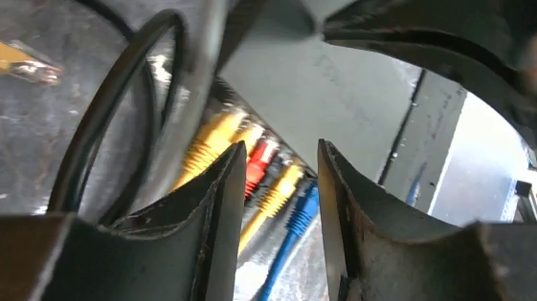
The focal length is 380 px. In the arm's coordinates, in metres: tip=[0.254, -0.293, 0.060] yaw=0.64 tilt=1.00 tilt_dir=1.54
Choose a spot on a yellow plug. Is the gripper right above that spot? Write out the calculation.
Yellow plug: at (212, 139)
Spot straight below the gripper: (222, 132)
Gap right in the image ≈ -0.005 m
Gap up in the image ≈ -0.002 m
Image right, in the arm's axes = (cos(yaw), sin(yaw)) = (cos(0.64), sin(0.64)) = (0.802, 0.597)
Image up, in the arm's axes = (-sin(yaw), cos(yaw)) = (-0.597, 0.802)
Move = gap right · image right + gap up · image up = -0.005 · (0.802, 0.597) + (-0.002) · (-0.597, 0.802) = (-0.003, -0.005) m
New position = tip + move = (0.254, -0.293) + (-0.003, -0.005) = (0.251, -0.298) m
Distance to move = √((-0.003)² + (-0.005)²) = 0.006 m
Lined up (within 0.02 m)? 0.006 < 0.02, so yes
